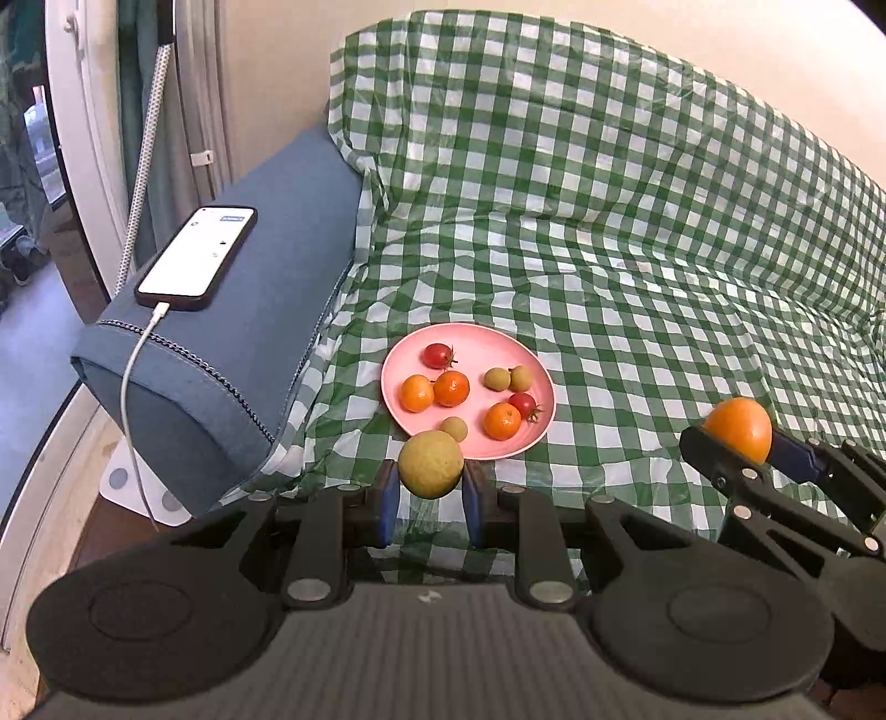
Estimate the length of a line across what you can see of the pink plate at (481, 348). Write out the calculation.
Actual size ≈ 20.2 cm
Edge pixels: (387, 355), (550, 422)
Apparent size = √((550 - 387)² + (422 - 355)²) = 176 px
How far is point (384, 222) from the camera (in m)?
0.710
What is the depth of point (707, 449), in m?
0.154
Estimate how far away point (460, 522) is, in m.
0.364
